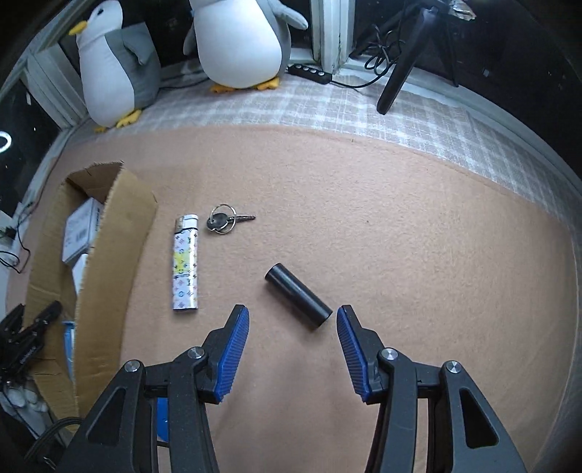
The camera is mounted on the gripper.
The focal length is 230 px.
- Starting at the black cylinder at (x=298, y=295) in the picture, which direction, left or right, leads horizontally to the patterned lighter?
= left
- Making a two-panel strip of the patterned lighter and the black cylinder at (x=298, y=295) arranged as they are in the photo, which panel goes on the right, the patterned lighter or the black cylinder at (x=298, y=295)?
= the black cylinder
